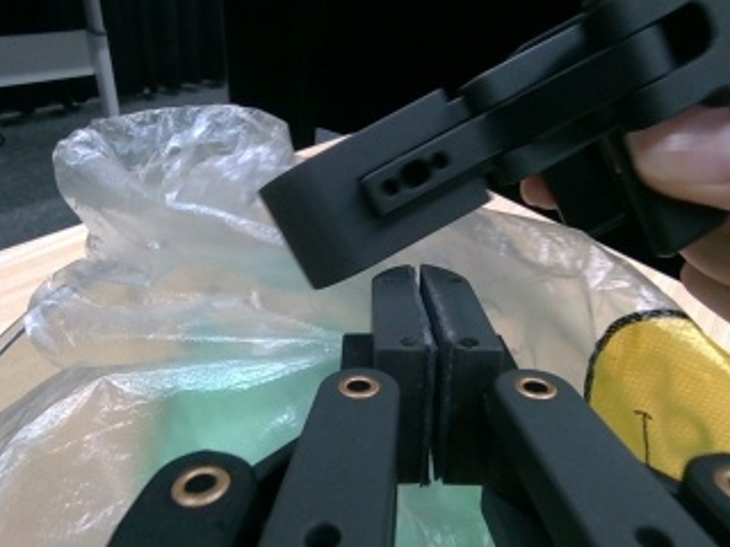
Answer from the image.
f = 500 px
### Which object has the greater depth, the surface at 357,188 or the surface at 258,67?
The surface at 258,67

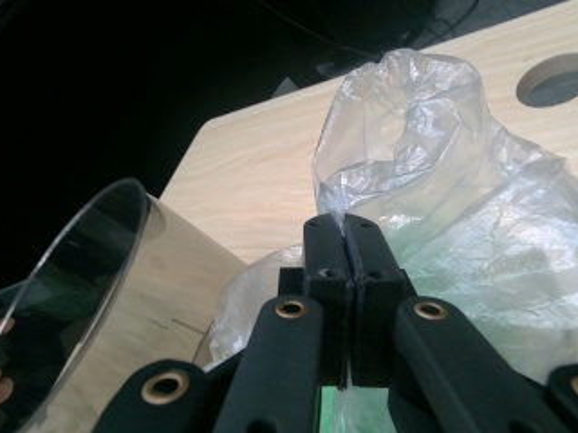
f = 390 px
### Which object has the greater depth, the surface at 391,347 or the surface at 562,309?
The surface at 562,309

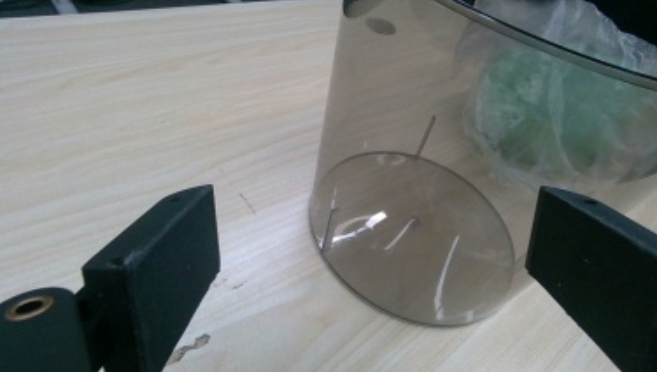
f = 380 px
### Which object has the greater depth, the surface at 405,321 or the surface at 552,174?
The surface at 405,321

